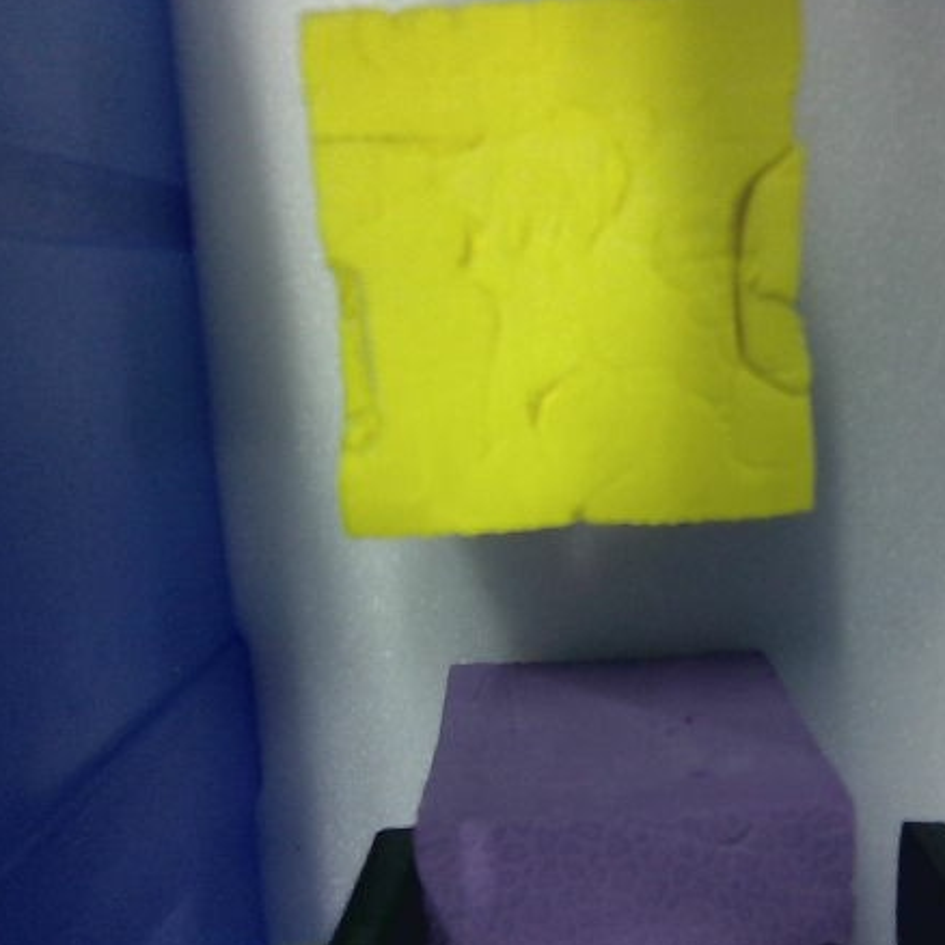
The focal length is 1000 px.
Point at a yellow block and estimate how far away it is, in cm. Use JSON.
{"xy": [566, 262], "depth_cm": 11.9}
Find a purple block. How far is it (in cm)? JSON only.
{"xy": [631, 833], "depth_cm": 13.0}
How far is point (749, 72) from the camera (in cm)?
11.4
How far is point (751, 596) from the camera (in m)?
0.188
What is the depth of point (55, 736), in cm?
13.5
